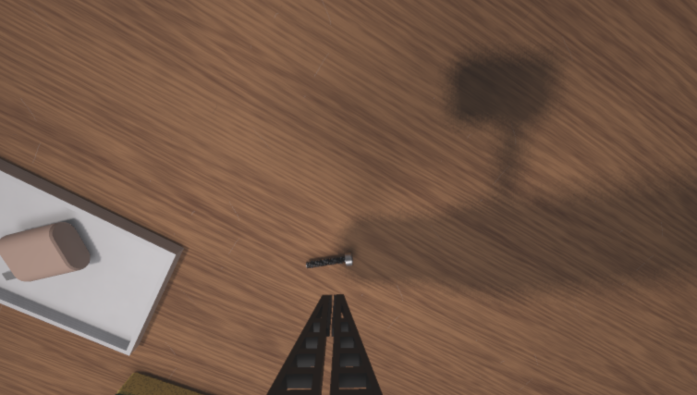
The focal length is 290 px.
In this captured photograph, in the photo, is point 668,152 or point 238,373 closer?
point 668,152

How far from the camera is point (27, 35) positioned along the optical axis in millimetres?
186

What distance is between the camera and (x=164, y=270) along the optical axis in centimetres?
22.0

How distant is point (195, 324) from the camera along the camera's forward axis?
0.814 feet

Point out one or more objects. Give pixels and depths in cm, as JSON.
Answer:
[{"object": "tray", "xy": [71, 300], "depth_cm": 23.7}, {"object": "charger", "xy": [42, 252], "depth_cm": 20.3}, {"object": "bolt", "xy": [332, 261], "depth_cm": 22.4}]

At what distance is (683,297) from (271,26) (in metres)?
0.395

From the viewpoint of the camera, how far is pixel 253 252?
0.229 metres

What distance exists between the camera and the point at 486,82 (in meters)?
0.195

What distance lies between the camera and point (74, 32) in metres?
0.186

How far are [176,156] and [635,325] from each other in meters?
0.410

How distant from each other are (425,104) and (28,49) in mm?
262

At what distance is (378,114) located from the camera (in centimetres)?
20.0

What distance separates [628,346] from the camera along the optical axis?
25.7cm

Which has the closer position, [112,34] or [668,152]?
[112,34]

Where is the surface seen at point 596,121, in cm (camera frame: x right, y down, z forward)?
(17.5, -5.3, 20.2)

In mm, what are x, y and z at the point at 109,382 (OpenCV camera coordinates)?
(-226, 175, 266)

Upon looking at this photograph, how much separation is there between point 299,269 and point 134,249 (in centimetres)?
13.0
